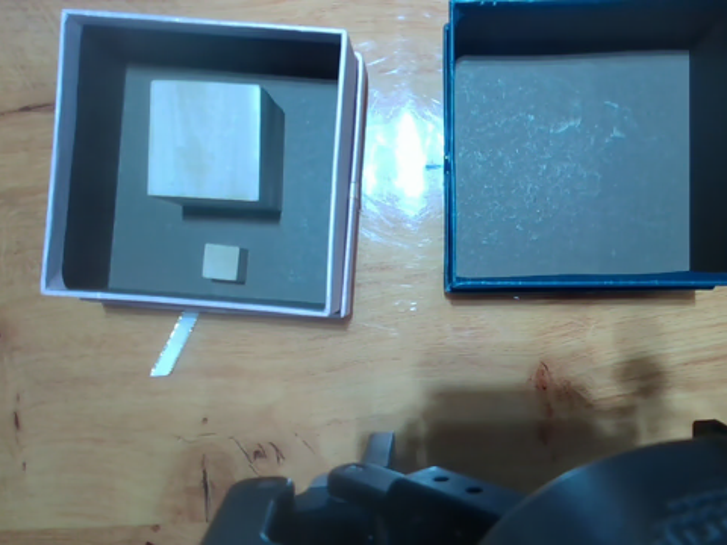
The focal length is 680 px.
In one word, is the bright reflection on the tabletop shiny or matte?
Shiny
Estimate depth: the white scrap located at [173, 347].
43.6 cm
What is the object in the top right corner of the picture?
It is an open, empty blue box with a grey bottom.
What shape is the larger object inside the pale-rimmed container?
It is shaped like a cube.
What depth would a depth sensor at the camera report for the pink box located at [58, 183]?
36.4 cm
